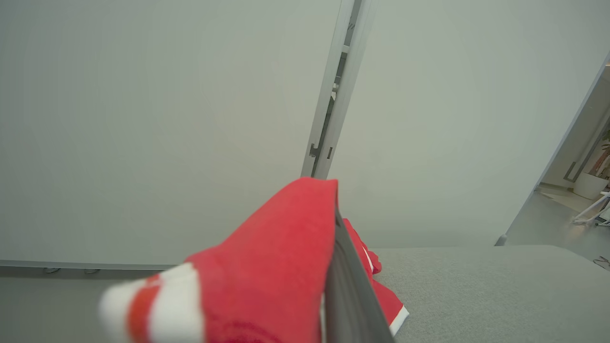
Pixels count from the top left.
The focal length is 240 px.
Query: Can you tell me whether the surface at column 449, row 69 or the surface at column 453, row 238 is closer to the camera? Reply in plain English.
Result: The surface at column 449, row 69 is nearer the lens.
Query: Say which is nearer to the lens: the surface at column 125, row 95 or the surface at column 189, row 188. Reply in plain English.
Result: That would be the surface at column 125, row 95.
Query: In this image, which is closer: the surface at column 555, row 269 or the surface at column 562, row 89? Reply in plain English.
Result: The surface at column 555, row 269 is closer to the camera.
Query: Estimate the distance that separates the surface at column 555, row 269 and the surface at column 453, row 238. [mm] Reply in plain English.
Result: Roughly 378 millimeters.
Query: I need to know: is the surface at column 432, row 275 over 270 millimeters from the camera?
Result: yes
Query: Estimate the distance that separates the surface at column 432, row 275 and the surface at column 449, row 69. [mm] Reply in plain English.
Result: About 567 millimeters.
